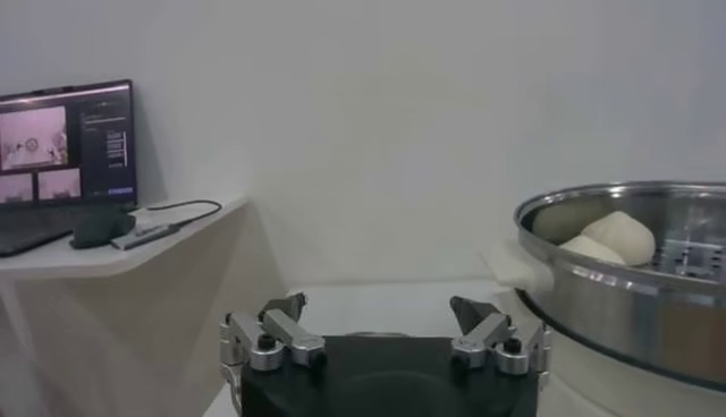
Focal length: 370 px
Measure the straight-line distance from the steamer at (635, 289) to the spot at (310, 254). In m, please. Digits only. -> 0.595
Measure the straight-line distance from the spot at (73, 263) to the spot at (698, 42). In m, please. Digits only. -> 0.952
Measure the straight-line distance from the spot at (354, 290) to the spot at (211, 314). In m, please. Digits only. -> 0.347
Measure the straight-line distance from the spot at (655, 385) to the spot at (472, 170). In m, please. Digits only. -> 0.470
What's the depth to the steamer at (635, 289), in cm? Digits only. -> 24.1
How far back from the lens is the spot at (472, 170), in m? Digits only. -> 0.680
